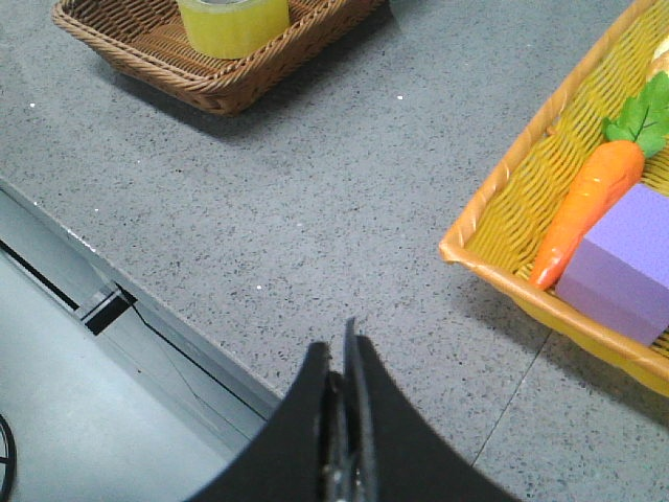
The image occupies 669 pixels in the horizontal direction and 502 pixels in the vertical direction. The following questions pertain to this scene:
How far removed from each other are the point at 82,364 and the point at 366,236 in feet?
3.874

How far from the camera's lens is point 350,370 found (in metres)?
0.098

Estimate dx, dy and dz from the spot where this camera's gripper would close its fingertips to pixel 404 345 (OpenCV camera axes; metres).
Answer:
(0.044, 0.036, 0.214)

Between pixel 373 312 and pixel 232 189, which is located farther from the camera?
pixel 232 189

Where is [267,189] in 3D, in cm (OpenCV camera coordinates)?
(-5.3, -4.1, 42.6)

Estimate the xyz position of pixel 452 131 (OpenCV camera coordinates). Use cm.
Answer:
(10.7, -9.5, 45.7)

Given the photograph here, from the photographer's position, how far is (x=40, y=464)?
3.828ft

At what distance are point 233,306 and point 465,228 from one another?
0.542 feet

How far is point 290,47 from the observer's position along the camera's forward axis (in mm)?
454

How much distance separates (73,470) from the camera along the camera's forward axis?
115.4cm

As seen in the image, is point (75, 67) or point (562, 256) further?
point (75, 67)

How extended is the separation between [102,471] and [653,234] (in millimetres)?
1214

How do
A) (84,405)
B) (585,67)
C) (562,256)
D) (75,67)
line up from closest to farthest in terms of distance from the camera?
(562,256), (585,67), (75,67), (84,405)

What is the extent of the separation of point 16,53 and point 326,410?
65.6cm

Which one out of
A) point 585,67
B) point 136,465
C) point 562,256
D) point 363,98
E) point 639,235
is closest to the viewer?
point 639,235

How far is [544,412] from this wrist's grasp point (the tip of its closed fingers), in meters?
0.228

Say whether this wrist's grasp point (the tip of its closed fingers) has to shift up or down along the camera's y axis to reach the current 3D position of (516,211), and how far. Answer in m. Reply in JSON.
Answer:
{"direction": "up", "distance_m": 0.050}

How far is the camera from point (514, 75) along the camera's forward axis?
0.502 m

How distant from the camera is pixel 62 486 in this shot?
44.62 inches

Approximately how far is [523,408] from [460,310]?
0.233ft

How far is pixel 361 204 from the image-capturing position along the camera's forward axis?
0.409 m

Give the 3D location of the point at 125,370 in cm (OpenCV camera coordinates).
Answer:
(-51.3, 32.9, 129.6)

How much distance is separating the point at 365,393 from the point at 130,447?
126.5 centimetres

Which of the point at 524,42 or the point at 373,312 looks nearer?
the point at 373,312

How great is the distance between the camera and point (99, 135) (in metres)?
0.483

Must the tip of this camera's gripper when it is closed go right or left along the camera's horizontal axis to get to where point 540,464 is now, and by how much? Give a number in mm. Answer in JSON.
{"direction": "right", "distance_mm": 111}

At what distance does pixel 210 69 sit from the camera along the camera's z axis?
0.519 meters
